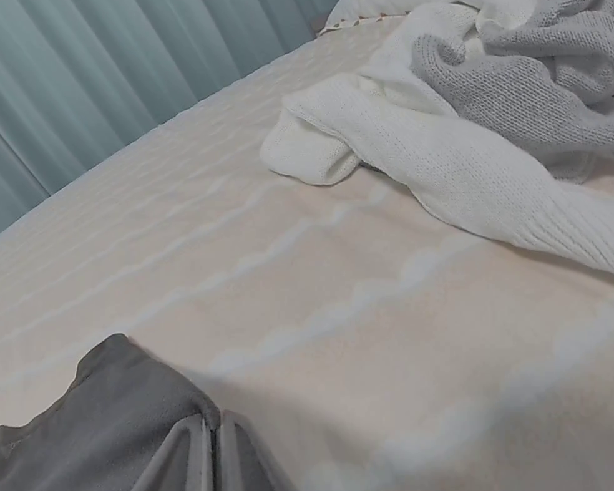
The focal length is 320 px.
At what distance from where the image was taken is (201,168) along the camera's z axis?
413mm

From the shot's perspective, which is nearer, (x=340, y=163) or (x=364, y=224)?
(x=364, y=224)

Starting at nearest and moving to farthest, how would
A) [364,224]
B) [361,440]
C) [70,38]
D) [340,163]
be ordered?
[361,440] → [364,224] → [340,163] → [70,38]

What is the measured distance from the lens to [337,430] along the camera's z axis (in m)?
0.125

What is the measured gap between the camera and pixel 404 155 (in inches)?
7.63

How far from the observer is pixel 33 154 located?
99.4 centimetres

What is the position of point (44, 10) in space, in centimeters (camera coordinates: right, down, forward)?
(-89.2, -91.1, 76.3)

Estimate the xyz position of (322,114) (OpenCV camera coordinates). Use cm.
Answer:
(1.5, -9.7, 23.9)

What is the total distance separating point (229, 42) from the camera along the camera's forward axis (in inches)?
44.29

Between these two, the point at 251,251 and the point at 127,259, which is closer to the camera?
the point at 251,251

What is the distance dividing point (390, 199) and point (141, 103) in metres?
1.229

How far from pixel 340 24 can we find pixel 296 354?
0.969 m

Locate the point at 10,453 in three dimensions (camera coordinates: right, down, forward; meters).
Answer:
(-0.182, 0.142, 0.127)

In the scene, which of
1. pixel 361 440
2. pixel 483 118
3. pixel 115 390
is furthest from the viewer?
pixel 483 118

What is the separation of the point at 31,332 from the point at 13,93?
125.1 centimetres

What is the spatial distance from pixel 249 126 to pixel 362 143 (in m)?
0.289

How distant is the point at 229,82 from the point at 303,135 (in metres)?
1.117

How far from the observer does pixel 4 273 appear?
440 millimetres

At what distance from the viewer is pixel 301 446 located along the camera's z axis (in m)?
0.123

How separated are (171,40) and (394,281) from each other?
1283mm

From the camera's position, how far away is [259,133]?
42.4 cm

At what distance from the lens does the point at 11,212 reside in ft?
3.479

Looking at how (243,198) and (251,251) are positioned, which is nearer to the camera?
(251,251)
